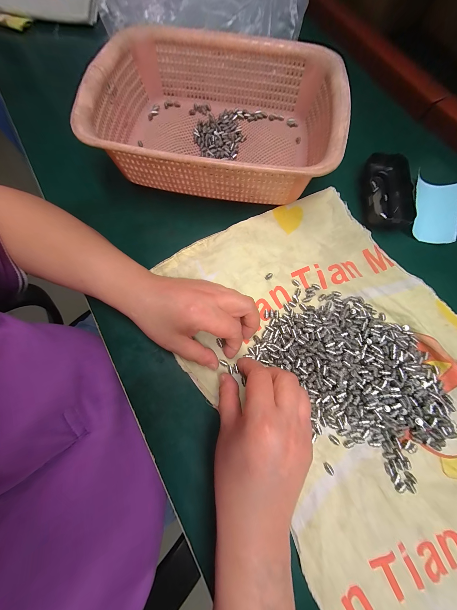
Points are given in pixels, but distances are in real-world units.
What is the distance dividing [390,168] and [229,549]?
0.455m

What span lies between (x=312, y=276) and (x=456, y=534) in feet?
0.901

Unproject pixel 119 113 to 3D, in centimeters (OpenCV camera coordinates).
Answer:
(-14.3, -25.1, 26.5)

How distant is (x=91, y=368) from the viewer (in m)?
0.213

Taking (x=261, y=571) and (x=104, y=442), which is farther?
(x=104, y=442)

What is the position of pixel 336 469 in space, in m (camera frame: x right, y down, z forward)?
(0.106, 0.160, 0.197)

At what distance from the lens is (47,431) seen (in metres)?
0.160

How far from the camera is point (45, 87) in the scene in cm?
51.4

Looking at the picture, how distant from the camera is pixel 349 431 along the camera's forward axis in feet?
0.669

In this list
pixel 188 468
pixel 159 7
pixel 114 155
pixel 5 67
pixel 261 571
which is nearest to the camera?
pixel 261 571

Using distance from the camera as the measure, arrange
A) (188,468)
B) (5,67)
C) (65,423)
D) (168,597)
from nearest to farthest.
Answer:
1. (65,423)
2. (188,468)
3. (168,597)
4. (5,67)

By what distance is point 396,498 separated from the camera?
19.2cm

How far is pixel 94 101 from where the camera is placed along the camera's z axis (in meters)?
0.227

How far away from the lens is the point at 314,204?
10.76 inches

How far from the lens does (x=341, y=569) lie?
0.586 ft

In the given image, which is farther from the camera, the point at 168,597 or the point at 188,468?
the point at 168,597

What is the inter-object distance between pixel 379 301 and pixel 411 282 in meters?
0.055

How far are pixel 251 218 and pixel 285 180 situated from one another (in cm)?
5.5

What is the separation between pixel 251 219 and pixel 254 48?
0.223m

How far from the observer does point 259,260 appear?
256 mm

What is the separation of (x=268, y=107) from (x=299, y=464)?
1.476 ft

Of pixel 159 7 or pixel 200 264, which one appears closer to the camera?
pixel 200 264

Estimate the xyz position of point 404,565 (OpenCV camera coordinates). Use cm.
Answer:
(15.6, 23.1, 17.8)
